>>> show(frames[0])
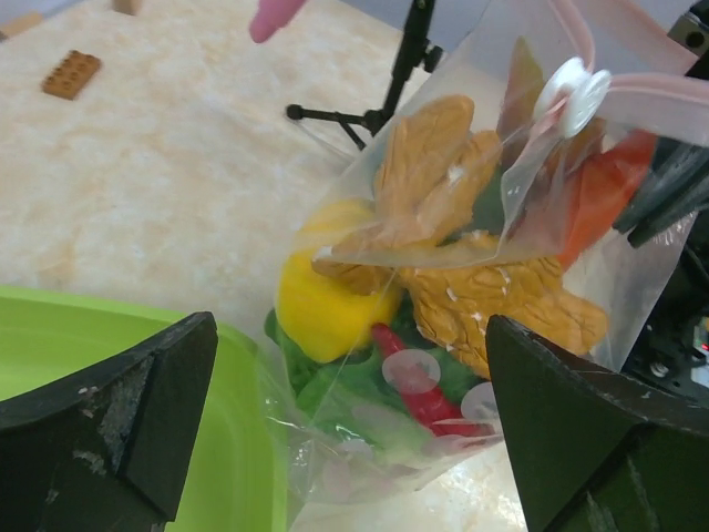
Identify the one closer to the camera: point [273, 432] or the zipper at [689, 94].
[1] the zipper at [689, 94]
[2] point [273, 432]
[1]
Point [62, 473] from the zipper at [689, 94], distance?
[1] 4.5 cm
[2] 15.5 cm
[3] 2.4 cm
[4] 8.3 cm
[2]
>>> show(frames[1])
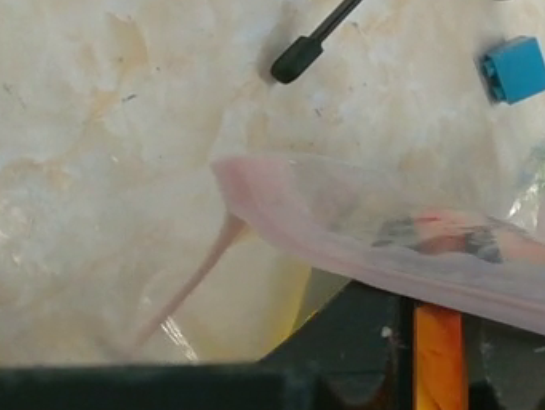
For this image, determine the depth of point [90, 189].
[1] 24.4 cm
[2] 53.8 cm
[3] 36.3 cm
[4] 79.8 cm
[1]
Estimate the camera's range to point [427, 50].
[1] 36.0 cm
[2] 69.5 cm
[1]
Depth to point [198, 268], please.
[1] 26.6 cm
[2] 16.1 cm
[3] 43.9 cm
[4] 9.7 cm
[1]
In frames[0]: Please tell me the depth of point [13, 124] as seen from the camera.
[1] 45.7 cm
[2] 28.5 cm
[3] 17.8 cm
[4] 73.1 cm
[1]
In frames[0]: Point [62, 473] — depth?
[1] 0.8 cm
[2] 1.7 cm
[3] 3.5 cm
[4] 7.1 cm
[4]
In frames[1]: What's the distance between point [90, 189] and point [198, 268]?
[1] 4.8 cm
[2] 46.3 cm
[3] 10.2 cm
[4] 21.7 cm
[1]
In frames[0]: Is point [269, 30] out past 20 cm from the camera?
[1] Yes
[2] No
[1]
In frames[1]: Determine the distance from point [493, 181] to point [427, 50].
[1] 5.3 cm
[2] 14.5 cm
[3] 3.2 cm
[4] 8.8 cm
[4]
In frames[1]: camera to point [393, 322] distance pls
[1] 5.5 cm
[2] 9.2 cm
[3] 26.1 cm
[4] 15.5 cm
[2]
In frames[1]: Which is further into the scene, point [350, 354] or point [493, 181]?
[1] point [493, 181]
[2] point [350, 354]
[1]
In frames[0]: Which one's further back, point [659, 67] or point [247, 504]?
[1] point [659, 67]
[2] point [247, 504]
[2]
